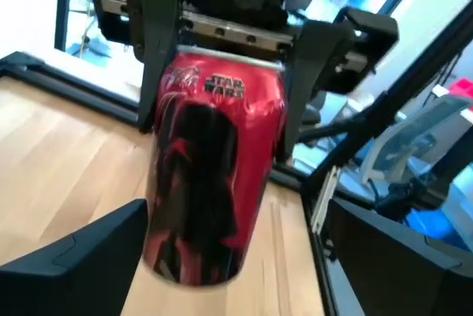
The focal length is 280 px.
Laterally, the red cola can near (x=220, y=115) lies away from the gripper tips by 6 millimeters left.
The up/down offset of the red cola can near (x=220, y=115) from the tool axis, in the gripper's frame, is 35 millimeters up.
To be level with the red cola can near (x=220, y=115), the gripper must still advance 9 millimeters.
